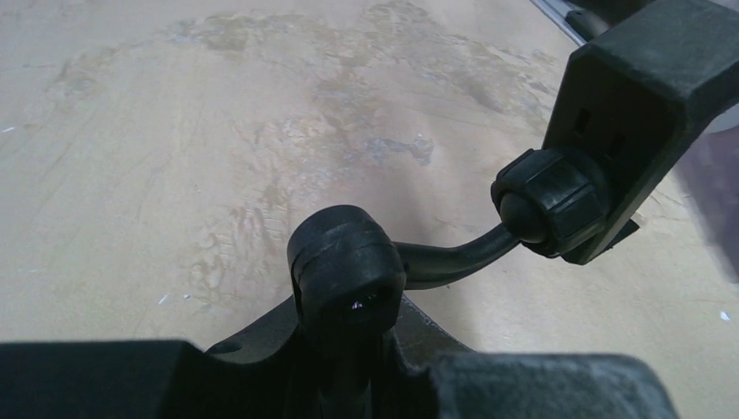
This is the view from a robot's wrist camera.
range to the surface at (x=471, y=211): 27 cm
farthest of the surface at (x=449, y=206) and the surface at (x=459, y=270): the surface at (x=449, y=206)
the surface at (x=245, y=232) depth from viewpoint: 24 cm
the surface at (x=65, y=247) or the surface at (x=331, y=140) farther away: the surface at (x=331, y=140)
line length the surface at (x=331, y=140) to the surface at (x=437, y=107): 11 cm
